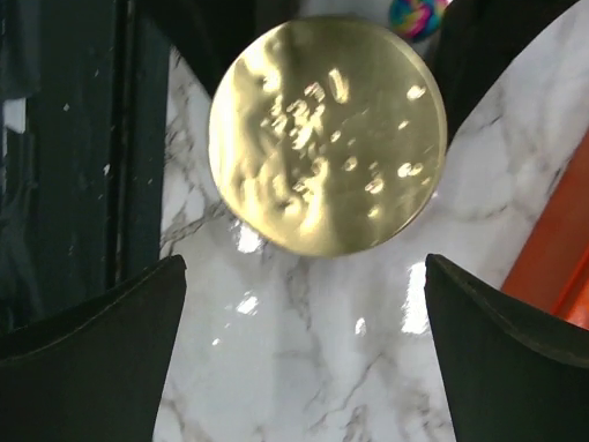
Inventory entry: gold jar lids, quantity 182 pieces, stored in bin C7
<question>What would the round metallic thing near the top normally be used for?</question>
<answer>Closing a jar or container</answer>
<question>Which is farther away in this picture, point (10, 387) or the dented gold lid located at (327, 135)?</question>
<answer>the dented gold lid located at (327, 135)</answer>
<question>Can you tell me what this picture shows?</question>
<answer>A shiny gold disc that looks like a lid sits between dark gripper fingers above a white marble-patterned surface, with a dark object on the left and an orange-red one on the right.</answer>
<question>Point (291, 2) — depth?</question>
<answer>20.8 centimetres</answer>
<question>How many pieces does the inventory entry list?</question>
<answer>182 pieces</answer>
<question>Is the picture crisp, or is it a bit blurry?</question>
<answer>It is somewhat soft and blurry, with bright glare spots on the shiny surfaces.</answer>
